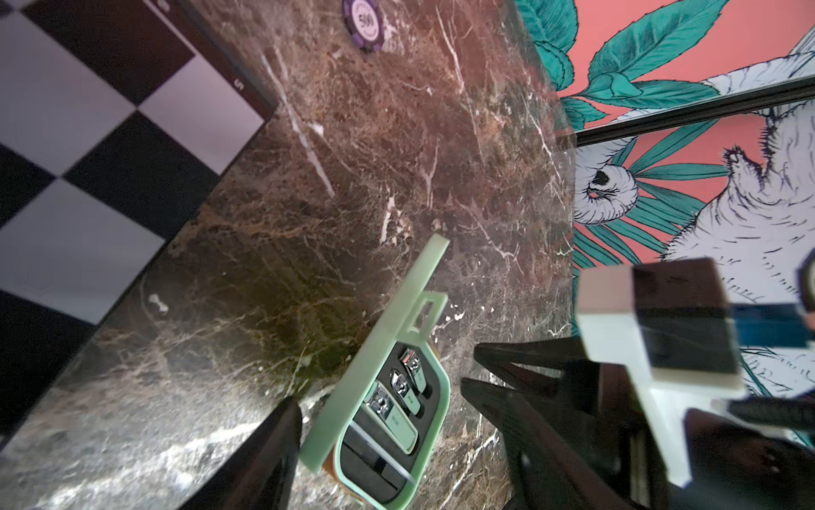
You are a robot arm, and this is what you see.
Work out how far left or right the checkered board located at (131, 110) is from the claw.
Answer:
It's 9.4 centimeters left.
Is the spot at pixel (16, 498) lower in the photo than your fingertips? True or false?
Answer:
True.
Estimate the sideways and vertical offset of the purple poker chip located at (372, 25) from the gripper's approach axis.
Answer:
You'd move 2.2 centimeters left and 13.2 centimeters up.
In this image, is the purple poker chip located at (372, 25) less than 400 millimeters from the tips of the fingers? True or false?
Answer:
true
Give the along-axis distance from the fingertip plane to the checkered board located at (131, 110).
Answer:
Roughly 4.7 centimeters ahead of the tips.
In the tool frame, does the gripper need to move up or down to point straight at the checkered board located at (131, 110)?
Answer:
The gripper should go up.
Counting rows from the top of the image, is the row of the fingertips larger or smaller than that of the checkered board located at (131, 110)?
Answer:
The row number is larger for the fingertips.
